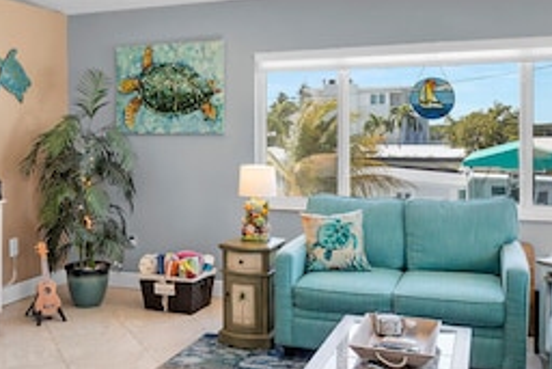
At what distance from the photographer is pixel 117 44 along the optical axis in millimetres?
5558

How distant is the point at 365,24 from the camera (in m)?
4.97

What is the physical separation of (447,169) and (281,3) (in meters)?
1.75

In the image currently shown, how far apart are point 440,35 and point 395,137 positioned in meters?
0.81

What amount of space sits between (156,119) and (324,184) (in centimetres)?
148

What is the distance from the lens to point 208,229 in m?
5.47

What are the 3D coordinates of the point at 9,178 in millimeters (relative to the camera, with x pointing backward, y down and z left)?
(-5052, -52, 2082)

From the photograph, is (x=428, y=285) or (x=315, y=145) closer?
(x=428, y=285)

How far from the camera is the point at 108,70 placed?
18.4ft

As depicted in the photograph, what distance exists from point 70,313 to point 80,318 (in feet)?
0.50

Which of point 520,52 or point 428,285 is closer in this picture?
point 428,285

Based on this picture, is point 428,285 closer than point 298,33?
Yes

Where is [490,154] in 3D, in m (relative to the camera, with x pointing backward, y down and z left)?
(-4.90, -0.23, -1.47)

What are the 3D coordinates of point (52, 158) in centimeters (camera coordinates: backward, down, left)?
(-507, -20, 175)

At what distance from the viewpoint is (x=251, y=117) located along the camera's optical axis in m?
5.30

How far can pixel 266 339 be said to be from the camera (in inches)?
164

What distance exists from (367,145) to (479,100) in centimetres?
85

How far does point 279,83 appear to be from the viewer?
532cm

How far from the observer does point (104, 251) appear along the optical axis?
516 centimetres

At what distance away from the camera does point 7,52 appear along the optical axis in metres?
4.92

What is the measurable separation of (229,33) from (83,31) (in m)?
1.37
